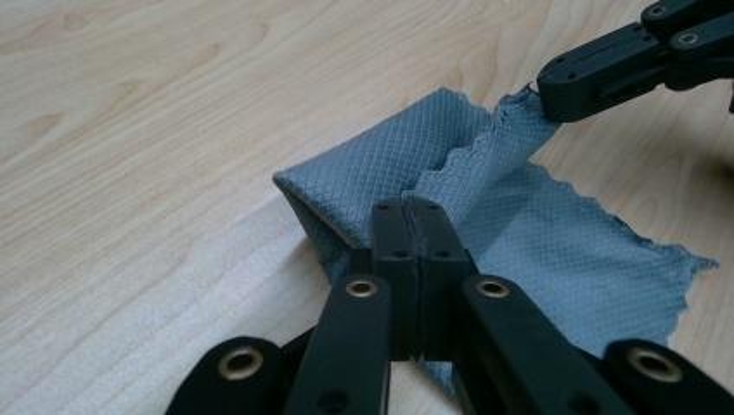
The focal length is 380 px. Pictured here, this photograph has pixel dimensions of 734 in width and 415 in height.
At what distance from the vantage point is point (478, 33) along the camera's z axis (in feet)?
0.830

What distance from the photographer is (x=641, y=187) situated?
19.9cm

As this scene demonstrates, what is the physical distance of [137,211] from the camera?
0.485ft

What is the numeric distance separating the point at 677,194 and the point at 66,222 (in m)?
0.288

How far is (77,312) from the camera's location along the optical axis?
12.5cm

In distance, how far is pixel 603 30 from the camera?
0.283 m

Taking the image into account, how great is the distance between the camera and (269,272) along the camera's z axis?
14.3 centimetres

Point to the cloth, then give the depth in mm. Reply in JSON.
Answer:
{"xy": [553, 260], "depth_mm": 165}

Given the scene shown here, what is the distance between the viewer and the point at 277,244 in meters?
0.150

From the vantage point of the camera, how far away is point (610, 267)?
0.167m

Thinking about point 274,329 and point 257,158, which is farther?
point 257,158

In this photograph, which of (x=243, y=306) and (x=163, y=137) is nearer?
(x=243, y=306)

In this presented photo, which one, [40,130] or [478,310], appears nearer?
[478,310]

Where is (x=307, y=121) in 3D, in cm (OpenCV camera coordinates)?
(-3.0, -4.3, 18.7)

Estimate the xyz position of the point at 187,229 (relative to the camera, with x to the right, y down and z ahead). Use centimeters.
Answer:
(-7.0, 0.8, 14.7)

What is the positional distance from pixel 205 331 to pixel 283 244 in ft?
0.136

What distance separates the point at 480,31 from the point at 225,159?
192 millimetres

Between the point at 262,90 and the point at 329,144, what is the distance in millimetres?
48
